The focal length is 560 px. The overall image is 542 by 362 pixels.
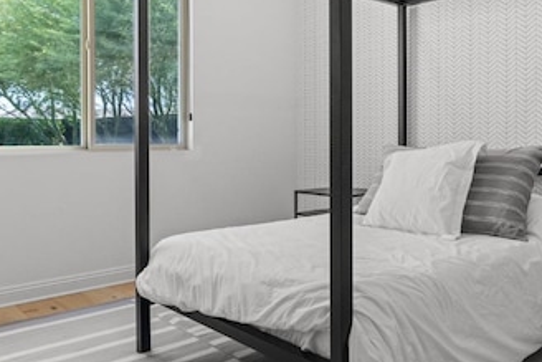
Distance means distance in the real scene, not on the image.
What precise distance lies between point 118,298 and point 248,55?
194 centimetres

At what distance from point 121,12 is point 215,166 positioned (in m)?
1.20

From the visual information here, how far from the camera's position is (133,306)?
10.5 feet

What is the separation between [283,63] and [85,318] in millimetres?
2370

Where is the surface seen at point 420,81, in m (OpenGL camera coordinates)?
(0.97, 0.64, -3.48)

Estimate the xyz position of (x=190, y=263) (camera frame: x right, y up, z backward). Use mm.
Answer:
(-293, -309, -2212)

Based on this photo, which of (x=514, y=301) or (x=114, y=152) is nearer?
(x=514, y=301)

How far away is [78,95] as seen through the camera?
3.63 metres

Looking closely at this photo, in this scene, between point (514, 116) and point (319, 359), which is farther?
point (514, 116)

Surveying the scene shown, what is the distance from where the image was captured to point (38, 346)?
105 inches

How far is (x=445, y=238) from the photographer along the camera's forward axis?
2326 millimetres

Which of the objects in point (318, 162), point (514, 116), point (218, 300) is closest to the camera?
point (218, 300)

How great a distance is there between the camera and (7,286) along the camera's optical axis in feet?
10.8

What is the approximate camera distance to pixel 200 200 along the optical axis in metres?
4.05

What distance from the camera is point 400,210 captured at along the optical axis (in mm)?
2556

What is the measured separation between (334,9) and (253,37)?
2801 millimetres

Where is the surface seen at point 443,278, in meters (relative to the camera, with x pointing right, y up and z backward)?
(0.58, -0.33, -1.85)

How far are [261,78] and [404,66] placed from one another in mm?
1235

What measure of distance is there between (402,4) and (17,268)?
108 inches

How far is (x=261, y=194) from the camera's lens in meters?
4.36

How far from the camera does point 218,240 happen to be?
2.34 meters

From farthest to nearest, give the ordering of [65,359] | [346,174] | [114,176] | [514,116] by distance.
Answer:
[114,176] > [514,116] > [65,359] > [346,174]

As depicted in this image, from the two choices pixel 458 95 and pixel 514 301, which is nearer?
pixel 514 301
